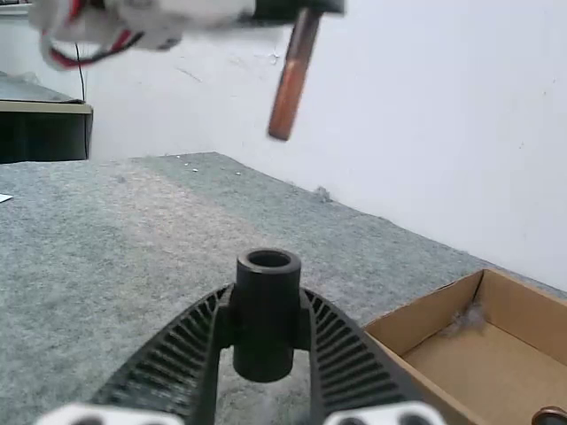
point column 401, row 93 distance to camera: 47.6 centimetres
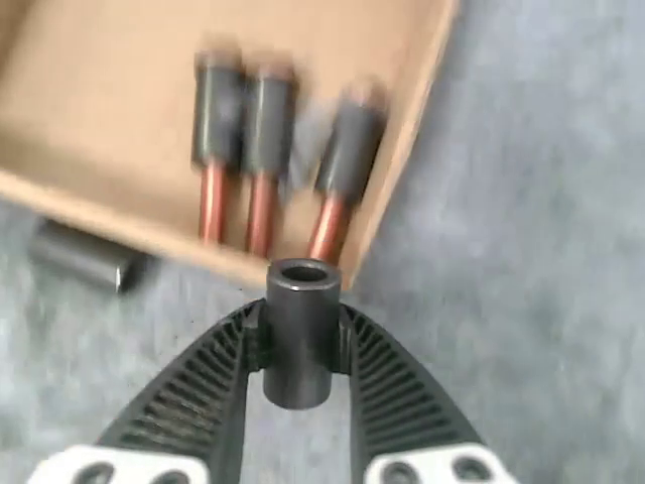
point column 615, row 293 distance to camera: 17.8 centimetres
